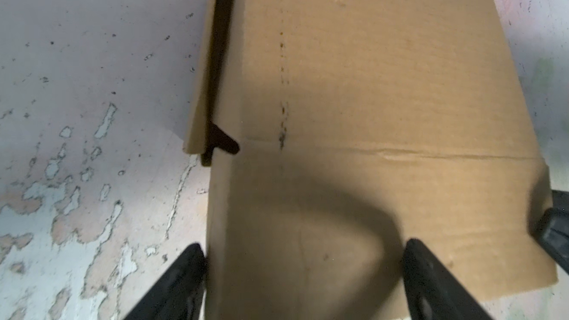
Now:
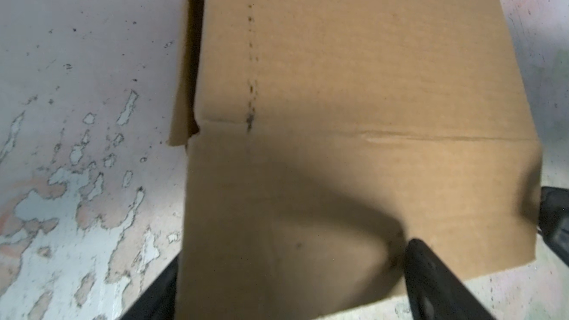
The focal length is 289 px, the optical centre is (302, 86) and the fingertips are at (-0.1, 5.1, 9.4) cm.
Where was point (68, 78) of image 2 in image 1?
[45, 92]
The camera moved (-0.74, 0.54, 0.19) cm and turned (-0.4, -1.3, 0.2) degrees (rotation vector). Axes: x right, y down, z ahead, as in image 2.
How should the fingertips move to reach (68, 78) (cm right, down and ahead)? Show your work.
Same point in image 1: (45, 92)
Lens distortion: small, but non-square pixels can throw off triangulation
Depth ≈ 13.9 cm
Right of the camera = (x - centre x) * depth / focal length = (68 - 302) * 13.9 / 289 = -11.3 cm
Down from the camera = (y - centre y) * depth / focal length = (78 - 86) * 13.9 / 289 = -0.4 cm
From the fingertips = (right, down, depth) - fingertips = (-11.3, -0.4, 13.9) - (-0.1, 5.1, 9.4) = (-11.2, -5.5, 4.5) cm
Between the fingers? no
